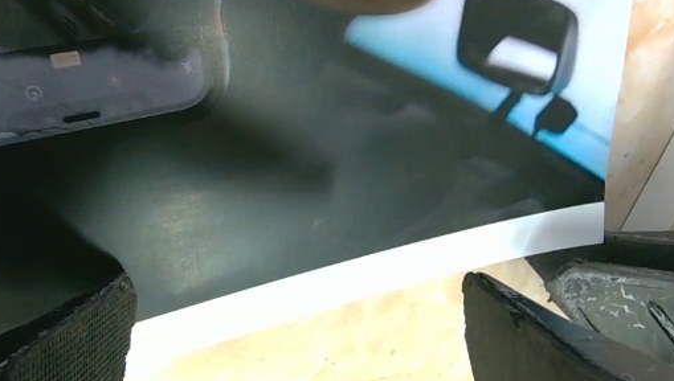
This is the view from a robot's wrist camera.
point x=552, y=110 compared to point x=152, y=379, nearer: point x=152, y=379
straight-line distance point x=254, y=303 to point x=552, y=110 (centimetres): 12.7
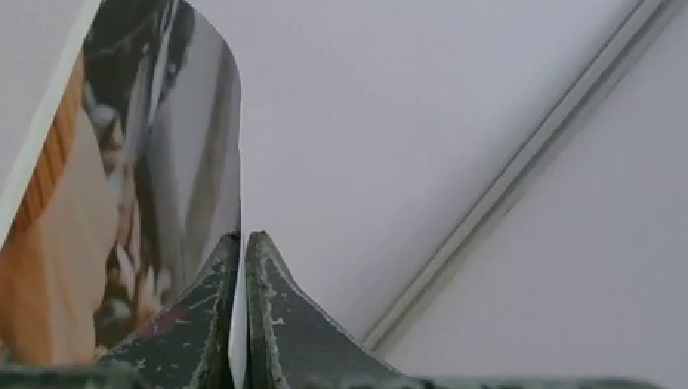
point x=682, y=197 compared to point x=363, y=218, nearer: point x=682, y=197
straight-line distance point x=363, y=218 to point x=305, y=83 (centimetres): 19.8
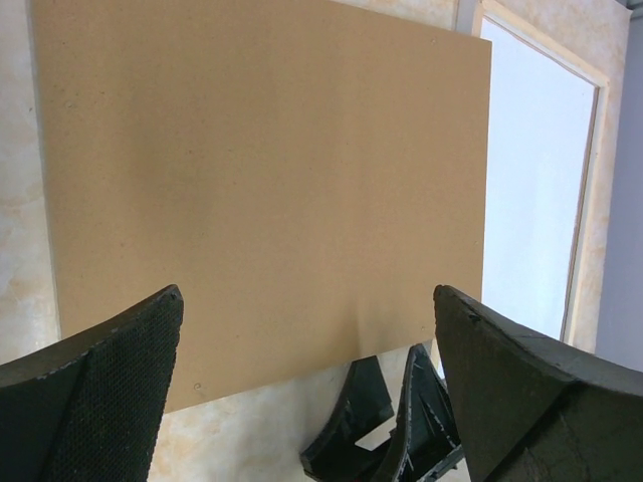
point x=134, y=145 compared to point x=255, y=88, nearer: point x=134, y=145
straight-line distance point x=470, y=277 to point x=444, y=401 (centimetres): 19.7
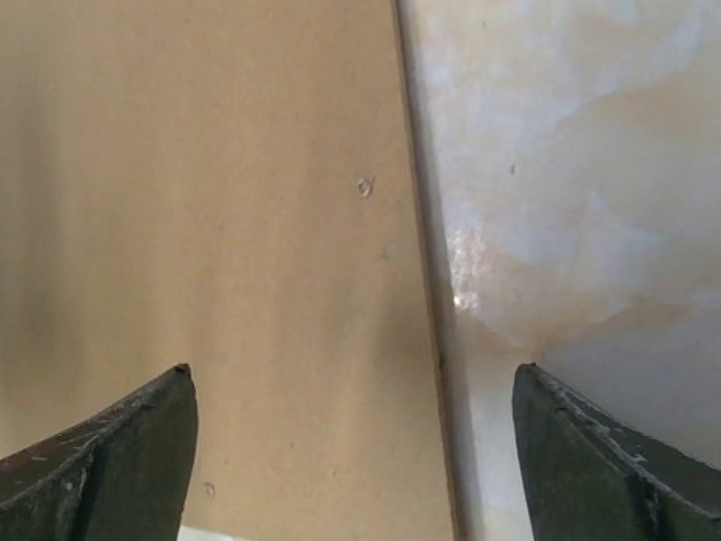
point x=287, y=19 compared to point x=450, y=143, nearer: point x=450, y=143
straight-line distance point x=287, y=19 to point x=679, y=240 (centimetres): 11.7
